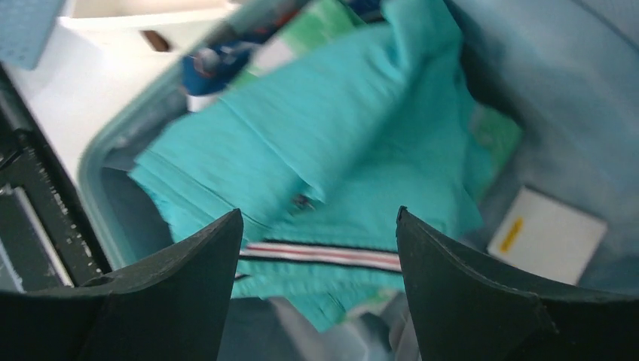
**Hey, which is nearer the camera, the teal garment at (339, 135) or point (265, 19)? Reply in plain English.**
The teal garment at (339, 135), I think.

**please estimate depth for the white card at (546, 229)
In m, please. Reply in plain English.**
I'd estimate 0.312 m.

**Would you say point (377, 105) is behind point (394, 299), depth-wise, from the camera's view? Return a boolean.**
false

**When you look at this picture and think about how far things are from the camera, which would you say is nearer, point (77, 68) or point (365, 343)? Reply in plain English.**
Looks like point (365, 343).

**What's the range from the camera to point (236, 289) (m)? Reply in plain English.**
I'd estimate 0.273 m.

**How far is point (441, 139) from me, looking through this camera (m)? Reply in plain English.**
It's roughly 0.241 m from the lens.

